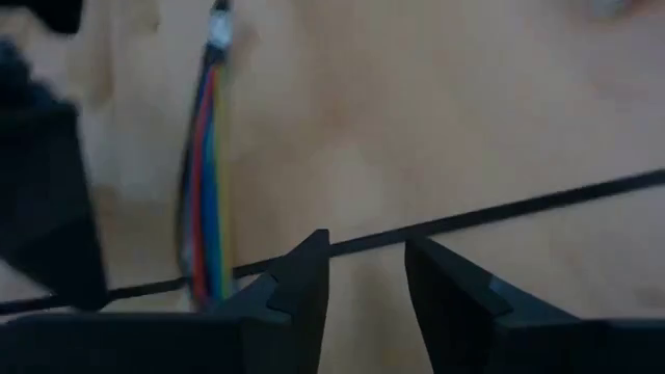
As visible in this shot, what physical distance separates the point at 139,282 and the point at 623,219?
0.644ft

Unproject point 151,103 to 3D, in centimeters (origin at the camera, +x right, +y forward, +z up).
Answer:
(-11.1, 20.3, 5.2)

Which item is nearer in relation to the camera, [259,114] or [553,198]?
[553,198]

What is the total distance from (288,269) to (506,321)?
4.5 centimetres

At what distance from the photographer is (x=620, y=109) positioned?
11.7 cm

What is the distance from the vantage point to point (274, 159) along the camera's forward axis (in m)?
0.16

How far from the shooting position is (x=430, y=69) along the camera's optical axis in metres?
0.15

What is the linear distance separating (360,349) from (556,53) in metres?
0.14

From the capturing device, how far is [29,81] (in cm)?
12.8

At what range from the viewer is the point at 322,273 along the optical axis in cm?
8.9

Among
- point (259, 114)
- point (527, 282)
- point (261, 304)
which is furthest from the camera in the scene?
point (259, 114)

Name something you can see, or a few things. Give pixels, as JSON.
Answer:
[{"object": "cables", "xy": [205, 166]}]

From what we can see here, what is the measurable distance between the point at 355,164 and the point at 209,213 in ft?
0.24

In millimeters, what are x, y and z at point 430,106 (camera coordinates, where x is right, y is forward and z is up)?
(40, 142, 35)

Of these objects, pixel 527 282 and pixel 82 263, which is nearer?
pixel 527 282

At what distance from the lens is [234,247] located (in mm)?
150

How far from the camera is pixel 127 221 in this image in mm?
177

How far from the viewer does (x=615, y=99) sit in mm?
119
